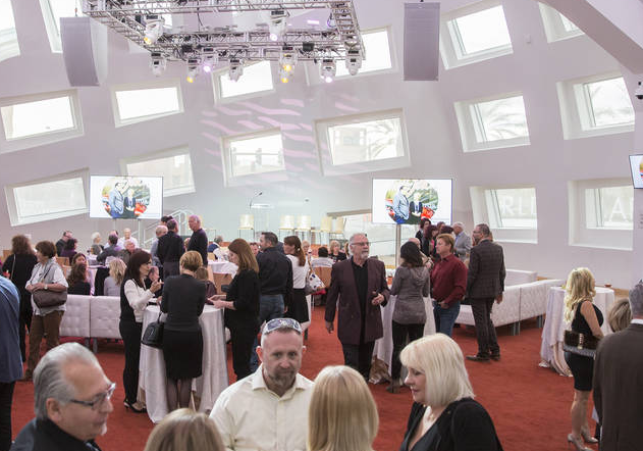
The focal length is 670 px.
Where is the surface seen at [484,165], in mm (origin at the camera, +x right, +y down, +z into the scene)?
(3399, -1255, 14177)

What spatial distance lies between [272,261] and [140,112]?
38.6 feet

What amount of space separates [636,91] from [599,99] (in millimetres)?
2950

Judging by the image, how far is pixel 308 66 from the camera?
15357 millimetres

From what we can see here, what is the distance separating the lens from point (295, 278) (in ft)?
25.7

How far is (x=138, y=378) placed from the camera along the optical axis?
18.4 ft

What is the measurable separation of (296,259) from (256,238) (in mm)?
8035

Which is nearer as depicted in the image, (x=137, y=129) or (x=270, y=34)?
(x=270, y=34)

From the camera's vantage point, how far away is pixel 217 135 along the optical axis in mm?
16138

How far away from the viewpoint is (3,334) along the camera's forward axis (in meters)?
3.72

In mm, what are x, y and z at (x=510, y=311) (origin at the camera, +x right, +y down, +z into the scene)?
(2410, 1099, 8766)

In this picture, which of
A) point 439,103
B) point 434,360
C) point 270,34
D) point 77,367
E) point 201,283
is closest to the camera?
point 77,367

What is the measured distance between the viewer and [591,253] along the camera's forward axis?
40.9 ft

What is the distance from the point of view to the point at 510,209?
575 inches

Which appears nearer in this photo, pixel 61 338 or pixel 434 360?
pixel 434 360

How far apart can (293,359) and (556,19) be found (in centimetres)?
1160

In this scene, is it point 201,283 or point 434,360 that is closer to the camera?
point 434,360

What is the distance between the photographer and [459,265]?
6.58 meters

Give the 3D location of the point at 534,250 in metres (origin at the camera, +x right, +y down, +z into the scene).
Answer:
(4.21, 0.49, 13.52)

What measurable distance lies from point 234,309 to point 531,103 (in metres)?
9.44

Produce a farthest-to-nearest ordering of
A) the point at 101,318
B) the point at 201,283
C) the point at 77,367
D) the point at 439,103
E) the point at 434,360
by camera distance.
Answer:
the point at 439,103 → the point at 101,318 → the point at 201,283 → the point at 434,360 → the point at 77,367

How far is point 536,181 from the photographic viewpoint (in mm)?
13317

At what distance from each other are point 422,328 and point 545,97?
320 inches
